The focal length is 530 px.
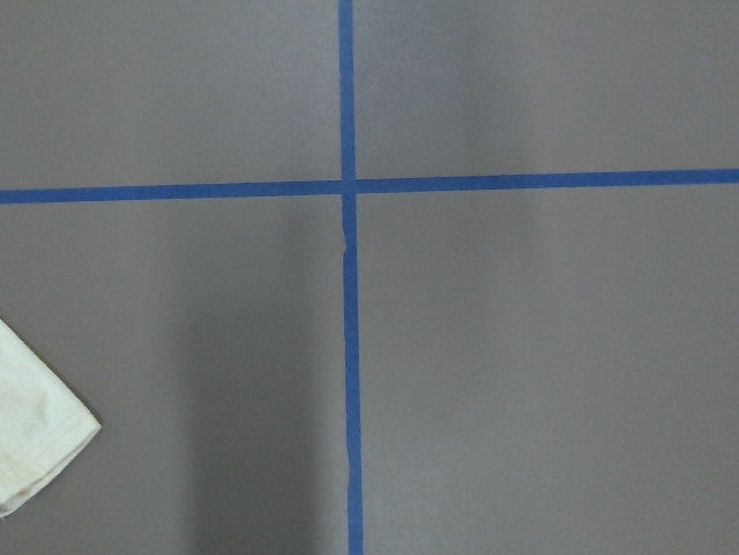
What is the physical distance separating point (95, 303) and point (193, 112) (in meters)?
0.15

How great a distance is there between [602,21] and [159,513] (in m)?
0.46

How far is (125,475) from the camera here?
366 millimetres

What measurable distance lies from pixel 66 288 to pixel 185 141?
5.21 inches

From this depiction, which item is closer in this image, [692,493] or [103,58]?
[692,493]

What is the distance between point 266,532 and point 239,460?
0.168ft

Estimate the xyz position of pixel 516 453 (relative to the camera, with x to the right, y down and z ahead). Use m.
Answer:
(0.098, 0.120, 0.360)

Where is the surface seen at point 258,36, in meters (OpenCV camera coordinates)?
(-0.080, -0.170, 0.379)

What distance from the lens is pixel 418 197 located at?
0.37 m

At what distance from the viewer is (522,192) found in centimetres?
36.8

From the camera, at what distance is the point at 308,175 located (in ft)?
1.22

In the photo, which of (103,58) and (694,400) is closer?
(694,400)

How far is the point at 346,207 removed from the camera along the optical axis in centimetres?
37.1

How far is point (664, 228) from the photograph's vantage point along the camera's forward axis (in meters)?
0.36

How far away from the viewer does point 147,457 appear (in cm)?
36.6

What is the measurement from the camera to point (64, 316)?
1.223 feet

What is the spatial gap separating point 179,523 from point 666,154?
0.42 meters

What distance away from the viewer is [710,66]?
36.9 cm

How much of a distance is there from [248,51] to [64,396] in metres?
0.27

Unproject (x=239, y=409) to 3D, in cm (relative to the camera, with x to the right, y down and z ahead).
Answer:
(-9.0, 9.2, 36.6)
